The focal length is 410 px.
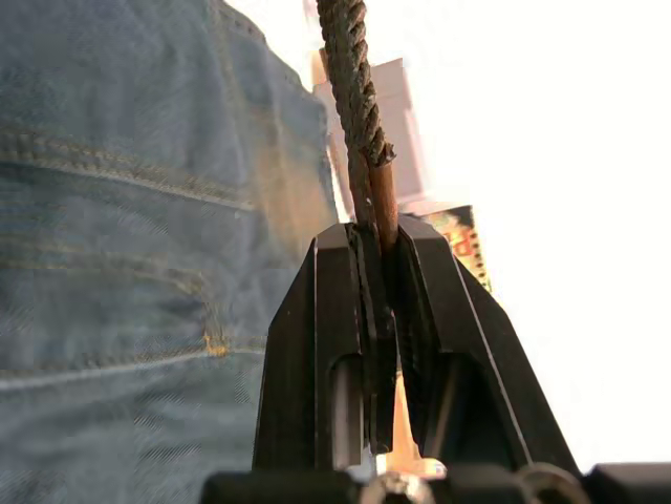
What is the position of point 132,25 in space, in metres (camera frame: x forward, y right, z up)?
(0.208, -0.102, 0.114)

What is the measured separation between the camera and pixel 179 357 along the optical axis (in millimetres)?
174

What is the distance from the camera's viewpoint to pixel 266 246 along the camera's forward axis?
0.295 metres

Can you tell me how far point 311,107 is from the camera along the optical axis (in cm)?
51.5

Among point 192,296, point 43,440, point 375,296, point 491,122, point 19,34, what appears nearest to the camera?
point 375,296

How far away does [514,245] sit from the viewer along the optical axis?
0.673 metres

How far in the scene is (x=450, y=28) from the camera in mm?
753

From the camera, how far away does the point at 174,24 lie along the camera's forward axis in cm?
24.5

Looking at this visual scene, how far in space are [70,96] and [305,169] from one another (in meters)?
0.290

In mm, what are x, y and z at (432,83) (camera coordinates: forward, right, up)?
(753, 182, 307)

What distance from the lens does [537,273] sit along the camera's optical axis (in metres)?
0.661

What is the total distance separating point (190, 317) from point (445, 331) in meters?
0.151

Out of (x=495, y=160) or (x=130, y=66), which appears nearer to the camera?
(x=130, y=66)

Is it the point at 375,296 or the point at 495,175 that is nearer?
the point at 375,296

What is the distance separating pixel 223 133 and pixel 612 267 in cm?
63.8

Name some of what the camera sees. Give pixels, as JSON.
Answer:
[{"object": "braid", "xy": [351, 72]}]

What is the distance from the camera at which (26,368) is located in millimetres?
115

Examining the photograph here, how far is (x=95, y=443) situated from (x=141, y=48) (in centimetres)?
18.5
